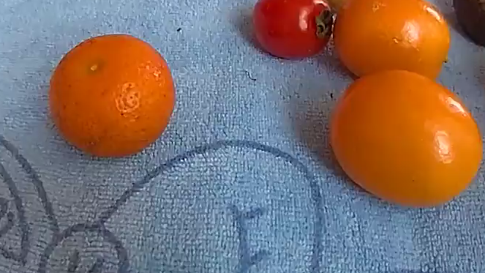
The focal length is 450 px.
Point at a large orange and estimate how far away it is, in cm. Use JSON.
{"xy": [113, 95], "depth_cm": 12.1}
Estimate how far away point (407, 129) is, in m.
0.11
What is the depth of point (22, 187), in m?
0.14
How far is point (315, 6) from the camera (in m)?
0.15
